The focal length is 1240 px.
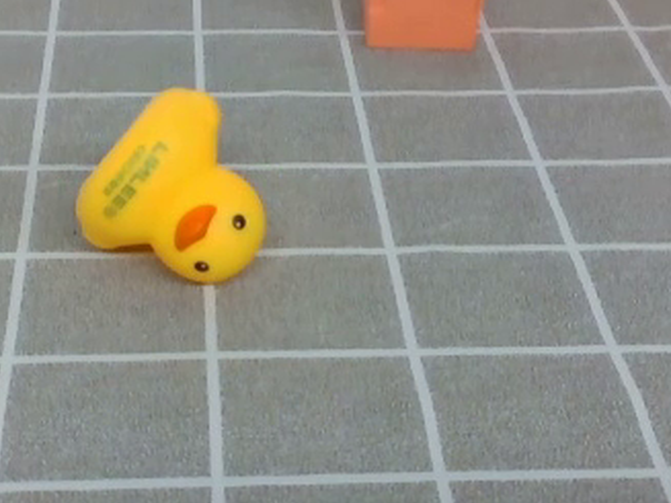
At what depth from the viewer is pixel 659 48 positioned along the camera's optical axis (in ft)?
1.42

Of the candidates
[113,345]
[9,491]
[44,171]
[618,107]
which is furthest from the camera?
[618,107]

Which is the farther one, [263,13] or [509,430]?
[263,13]

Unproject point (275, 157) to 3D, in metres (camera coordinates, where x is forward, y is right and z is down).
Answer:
(0.368, -0.018, -0.028)

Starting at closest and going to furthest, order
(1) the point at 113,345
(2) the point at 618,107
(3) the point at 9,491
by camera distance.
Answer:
(3) the point at 9,491
(1) the point at 113,345
(2) the point at 618,107

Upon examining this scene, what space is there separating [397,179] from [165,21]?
0.12 meters

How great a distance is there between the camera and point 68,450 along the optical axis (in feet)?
0.89

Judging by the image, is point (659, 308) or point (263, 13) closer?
point (659, 308)

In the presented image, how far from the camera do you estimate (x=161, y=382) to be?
0.948 feet

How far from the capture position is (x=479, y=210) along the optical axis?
352mm

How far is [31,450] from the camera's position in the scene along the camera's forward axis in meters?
0.27

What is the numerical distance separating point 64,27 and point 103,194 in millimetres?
142

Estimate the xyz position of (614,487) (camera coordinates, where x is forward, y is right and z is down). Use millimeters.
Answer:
(273, 60, 51)

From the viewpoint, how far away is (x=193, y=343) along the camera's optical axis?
30.0 cm

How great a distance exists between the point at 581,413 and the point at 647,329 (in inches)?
1.45

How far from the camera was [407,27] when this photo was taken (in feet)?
1.38

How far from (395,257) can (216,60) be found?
0.12 metres

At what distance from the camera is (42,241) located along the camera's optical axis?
32.9 centimetres

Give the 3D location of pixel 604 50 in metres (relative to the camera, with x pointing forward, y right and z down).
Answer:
(0.431, 0.090, -0.067)

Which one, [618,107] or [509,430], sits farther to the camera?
[618,107]

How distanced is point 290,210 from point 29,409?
10.1 centimetres

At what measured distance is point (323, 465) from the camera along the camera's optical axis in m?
0.27

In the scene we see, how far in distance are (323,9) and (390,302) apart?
162mm
